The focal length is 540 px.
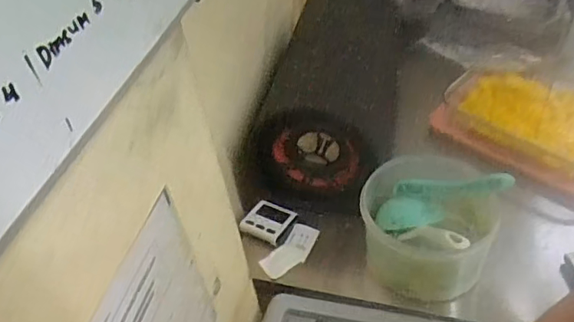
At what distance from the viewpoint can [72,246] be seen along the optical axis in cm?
34.8

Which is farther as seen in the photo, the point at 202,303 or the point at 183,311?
the point at 202,303

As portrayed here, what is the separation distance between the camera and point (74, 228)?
0.347 m

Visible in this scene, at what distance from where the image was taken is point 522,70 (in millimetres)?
1120

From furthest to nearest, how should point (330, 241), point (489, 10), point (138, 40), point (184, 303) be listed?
point (489, 10), point (330, 241), point (184, 303), point (138, 40)

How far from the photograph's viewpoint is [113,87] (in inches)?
13.73

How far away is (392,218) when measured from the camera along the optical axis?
773 millimetres

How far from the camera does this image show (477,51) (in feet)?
3.682

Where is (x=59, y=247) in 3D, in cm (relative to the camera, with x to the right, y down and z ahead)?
(-14.1, 5.4, 33.5)

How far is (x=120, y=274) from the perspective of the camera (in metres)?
0.411

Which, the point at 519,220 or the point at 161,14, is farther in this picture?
the point at 519,220

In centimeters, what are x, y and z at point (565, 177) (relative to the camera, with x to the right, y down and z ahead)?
(44.3, 2.6, 85.5)

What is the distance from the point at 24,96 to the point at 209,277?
342 mm

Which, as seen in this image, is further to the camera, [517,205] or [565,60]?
[565,60]

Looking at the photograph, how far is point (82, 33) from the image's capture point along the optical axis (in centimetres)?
31.8

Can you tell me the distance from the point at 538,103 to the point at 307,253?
564 millimetres

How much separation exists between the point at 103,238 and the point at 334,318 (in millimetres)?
393

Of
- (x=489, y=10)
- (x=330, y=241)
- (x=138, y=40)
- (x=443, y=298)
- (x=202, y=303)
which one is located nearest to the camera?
(x=138, y=40)

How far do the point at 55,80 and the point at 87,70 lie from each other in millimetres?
29

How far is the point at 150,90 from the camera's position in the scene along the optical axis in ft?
1.349

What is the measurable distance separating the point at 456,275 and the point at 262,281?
274mm

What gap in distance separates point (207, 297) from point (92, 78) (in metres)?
0.321

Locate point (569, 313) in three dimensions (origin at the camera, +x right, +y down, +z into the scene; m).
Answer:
(0.220, 0.120, 0.421)
